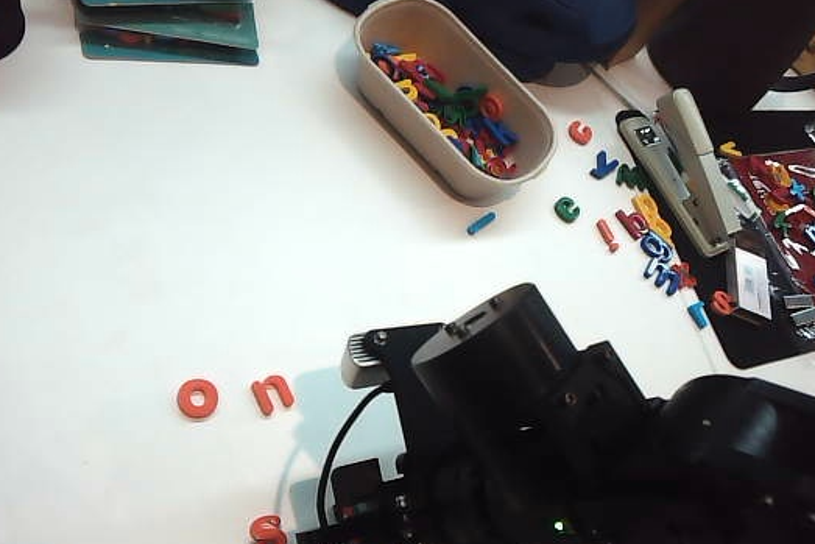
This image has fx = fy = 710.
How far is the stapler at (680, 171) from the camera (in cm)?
69.1
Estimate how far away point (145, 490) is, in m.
0.41
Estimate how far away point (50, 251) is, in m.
0.45
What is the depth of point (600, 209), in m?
0.66
